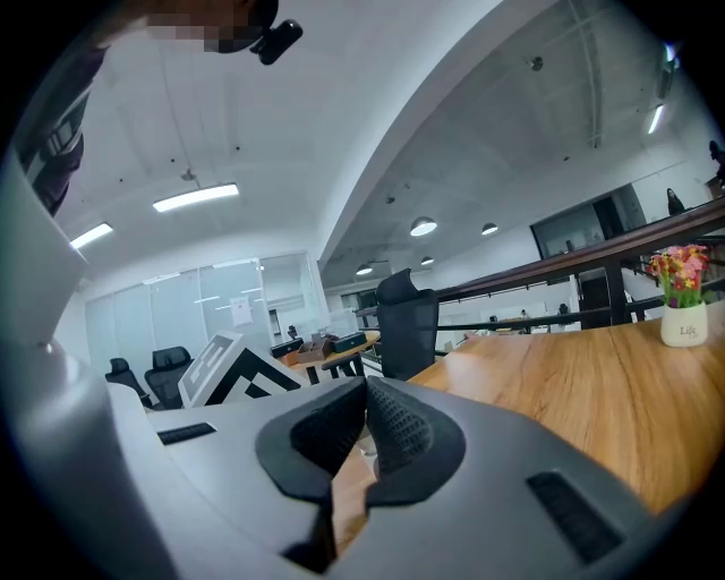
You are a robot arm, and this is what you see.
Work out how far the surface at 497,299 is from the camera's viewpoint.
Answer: Approx. 5.13 m.
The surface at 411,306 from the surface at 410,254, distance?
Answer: Approx. 5.72 m.
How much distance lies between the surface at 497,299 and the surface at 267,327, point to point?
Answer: Approx. 6.80 m.
